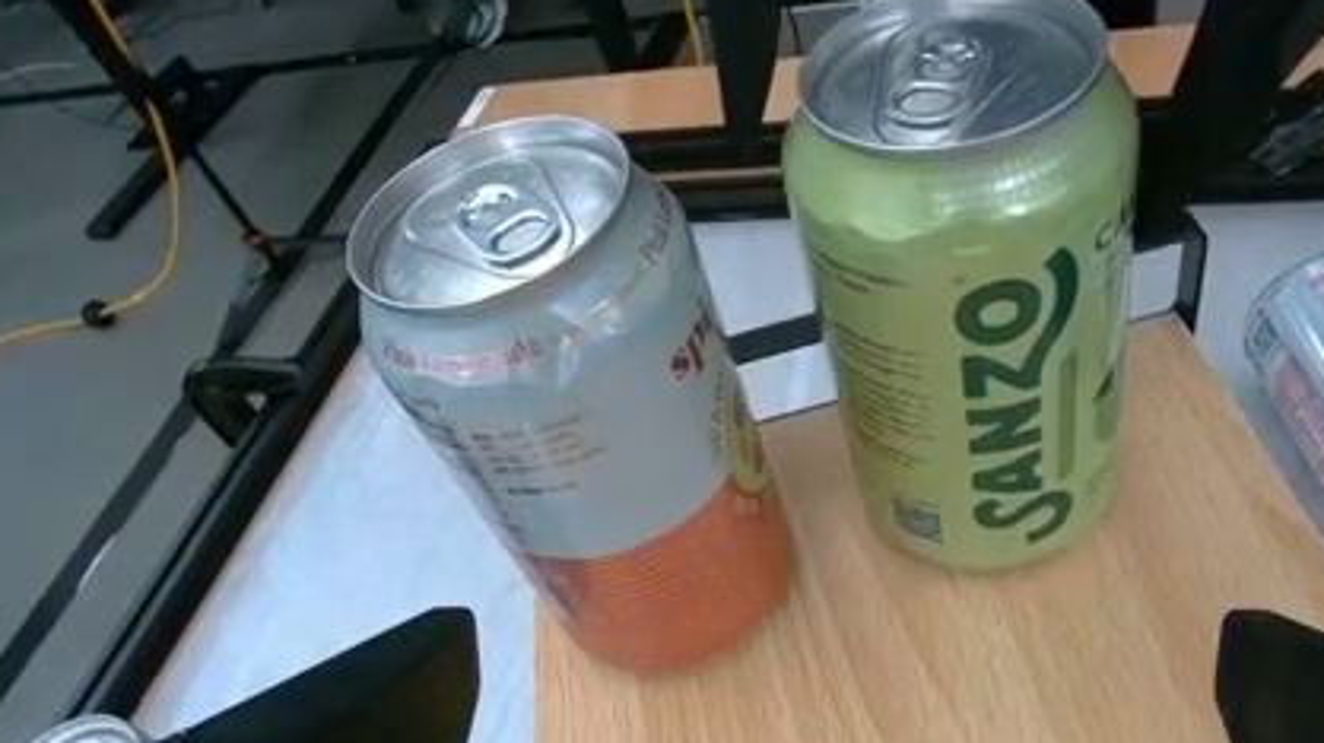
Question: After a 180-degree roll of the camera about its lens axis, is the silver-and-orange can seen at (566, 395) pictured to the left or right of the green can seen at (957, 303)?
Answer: right

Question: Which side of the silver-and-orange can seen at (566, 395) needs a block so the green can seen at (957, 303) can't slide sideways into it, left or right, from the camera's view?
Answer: right

